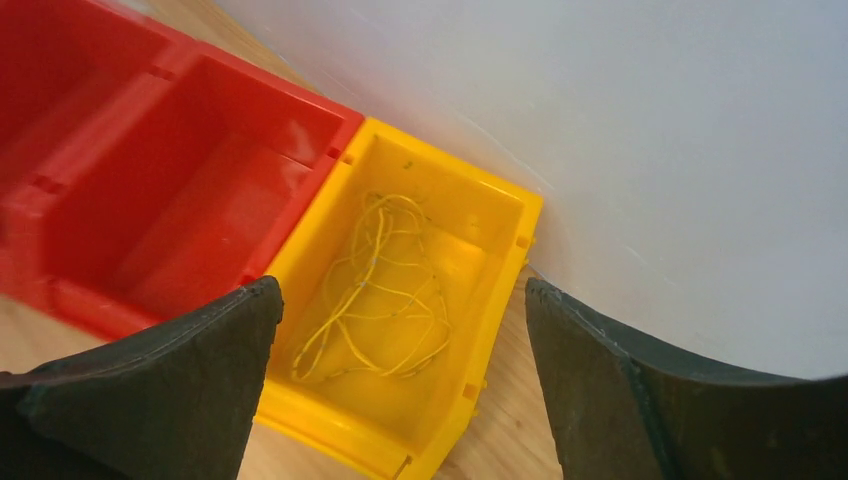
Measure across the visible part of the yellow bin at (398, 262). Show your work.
Actual size ≈ 18.1 cm
Edges: (320, 449), (456, 158)
Size in pixels = √((456 − 320)² + (449 − 158)²) = 321 px
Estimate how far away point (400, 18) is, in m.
0.25
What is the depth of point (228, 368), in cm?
10.6
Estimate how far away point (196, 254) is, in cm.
29.0
